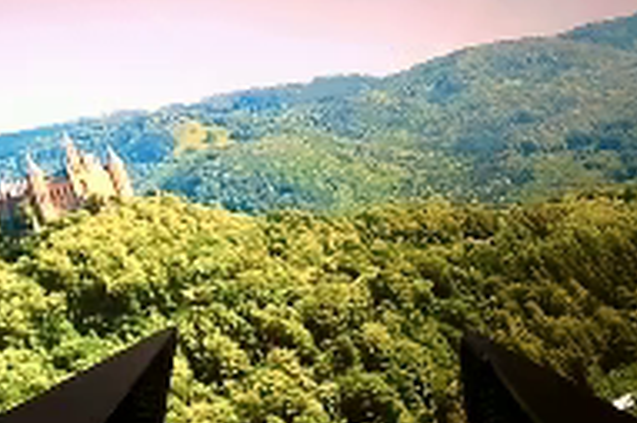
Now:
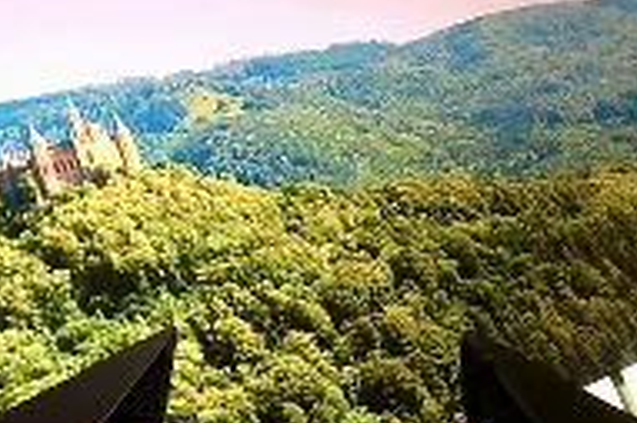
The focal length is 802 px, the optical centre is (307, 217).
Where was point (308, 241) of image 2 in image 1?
[291, 264]
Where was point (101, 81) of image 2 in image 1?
[93, 114]
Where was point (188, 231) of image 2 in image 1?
[177, 255]
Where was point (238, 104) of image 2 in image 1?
[225, 135]
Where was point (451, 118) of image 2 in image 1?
[431, 147]
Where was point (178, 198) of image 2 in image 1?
[168, 224]
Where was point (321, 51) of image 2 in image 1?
[305, 84]
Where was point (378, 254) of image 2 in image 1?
[357, 276]
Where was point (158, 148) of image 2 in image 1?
[149, 177]
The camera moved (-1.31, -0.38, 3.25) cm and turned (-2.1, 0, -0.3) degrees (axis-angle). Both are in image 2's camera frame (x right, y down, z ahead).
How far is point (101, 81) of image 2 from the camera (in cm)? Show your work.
Match in image 1: (93, 114)
Lens distortion: small
Without the rotation = (93, 114) rotated by (2.1, 0, 0.3) degrees = (92, 83)
Shift in x = 92 - 101 = -9 px, too small to triangulate
Depth ~ 58.1 cm
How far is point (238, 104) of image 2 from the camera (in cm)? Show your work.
Match in image 1: (225, 135)
Lens distortion: small
Without the rotation = (225, 135) rotated by (2.1, 0, 0.3) degrees = (225, 105)
Shift in x = 225 - 238 = -13 px
Pixels from centre = 225 - 307 = -82 px
Depth = (focal length * move right - pixels from centre * move ahead) / shift = (802 * (-1.31) - (-82) * 3.25) / (-13) = (-1050.62 - (-266.5)) / (-13) = -784.12 / (-13) = 60.3 cm
